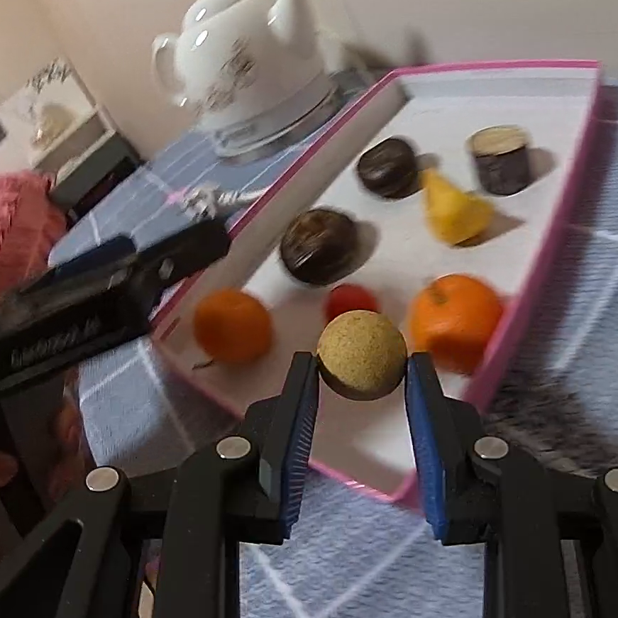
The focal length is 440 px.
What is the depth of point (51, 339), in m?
0.111
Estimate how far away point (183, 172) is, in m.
0.502
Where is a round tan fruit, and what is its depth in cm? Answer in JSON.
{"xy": [363, 354], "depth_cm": 11.5}
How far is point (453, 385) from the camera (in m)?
0.167
